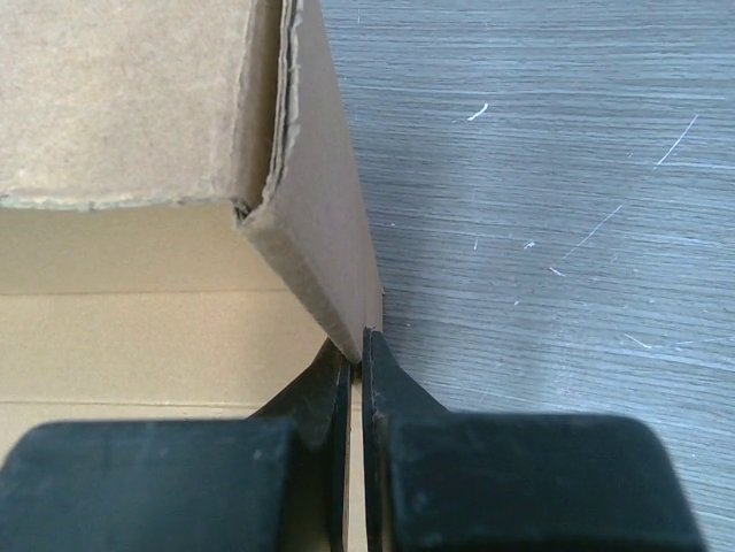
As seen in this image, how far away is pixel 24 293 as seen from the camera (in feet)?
0.823

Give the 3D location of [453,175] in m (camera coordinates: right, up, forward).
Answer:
(0.047, 0.054, 0.229)

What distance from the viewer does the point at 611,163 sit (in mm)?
213

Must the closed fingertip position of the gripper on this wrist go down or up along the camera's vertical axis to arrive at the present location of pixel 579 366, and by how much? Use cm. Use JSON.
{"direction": "down", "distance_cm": 2.2}

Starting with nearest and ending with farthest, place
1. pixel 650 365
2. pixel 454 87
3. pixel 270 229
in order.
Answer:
pixel 270 229, pixel 650 365, pixel 454 87

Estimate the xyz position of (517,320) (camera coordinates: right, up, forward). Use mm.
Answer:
(75, -19, 218)

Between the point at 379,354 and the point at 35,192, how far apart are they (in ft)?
0.261

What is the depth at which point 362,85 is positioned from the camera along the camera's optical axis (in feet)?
0.796

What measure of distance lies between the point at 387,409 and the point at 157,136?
0.193 ft

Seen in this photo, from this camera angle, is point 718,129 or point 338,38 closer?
point 718,129

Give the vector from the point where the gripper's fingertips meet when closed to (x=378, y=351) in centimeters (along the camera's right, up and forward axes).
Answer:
(0.7, -0.1, -3.0)

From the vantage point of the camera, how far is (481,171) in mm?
226

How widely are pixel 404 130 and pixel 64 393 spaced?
233 millimetres

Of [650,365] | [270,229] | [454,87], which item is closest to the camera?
[270,229]

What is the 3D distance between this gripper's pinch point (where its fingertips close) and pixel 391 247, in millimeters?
92

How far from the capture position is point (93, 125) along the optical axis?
70mm

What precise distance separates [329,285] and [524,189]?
16.4 cm

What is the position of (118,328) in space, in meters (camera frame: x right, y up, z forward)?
(-0.134, -0.026, 0.247)

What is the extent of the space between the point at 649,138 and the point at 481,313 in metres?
0.113

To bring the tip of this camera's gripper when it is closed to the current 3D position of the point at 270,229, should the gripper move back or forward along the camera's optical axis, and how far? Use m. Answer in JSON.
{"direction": "back", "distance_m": 0.087}

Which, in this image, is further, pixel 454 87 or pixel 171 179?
pixel 454 87

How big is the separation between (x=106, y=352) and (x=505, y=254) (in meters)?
0.218

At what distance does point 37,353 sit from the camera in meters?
0.250

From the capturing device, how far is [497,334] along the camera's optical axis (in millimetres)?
219

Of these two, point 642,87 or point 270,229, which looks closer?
point 270,229

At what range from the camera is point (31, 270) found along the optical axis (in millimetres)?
213

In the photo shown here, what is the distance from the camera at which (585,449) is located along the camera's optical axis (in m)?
0.033
